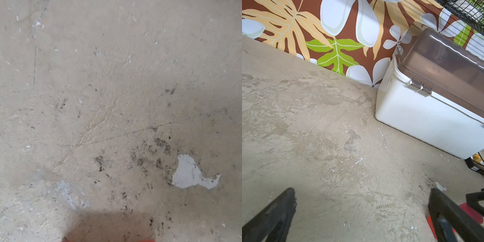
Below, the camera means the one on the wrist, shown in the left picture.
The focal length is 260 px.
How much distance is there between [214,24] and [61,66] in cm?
11.1

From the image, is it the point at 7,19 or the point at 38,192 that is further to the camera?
the point at 7,19

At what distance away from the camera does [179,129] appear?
0.579ft

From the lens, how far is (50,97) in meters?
0.185

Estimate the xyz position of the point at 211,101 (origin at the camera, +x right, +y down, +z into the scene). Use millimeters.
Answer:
(61, -11, 179)

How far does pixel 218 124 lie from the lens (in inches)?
6.93

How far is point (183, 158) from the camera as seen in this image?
173 mm

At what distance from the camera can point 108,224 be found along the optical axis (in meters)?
0.167

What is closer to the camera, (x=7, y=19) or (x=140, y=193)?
(x=140, y=193)

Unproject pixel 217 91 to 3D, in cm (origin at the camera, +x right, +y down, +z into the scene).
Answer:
(6.6, -1.8, 18.0)

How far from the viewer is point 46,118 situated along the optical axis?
0.182 meters

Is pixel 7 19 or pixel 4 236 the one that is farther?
pixel 7 19

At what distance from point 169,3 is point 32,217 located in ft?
0.547

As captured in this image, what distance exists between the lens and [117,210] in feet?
0.552

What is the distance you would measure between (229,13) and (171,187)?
122mm

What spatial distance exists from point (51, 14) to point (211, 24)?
11.4 centimetres

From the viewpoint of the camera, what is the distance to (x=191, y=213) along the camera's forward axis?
0.166 metres

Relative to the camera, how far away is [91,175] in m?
0.173

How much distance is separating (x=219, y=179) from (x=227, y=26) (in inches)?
3.94

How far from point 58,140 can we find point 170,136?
2.96 inches

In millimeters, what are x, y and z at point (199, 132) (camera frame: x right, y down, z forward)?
(53, 8, 176)
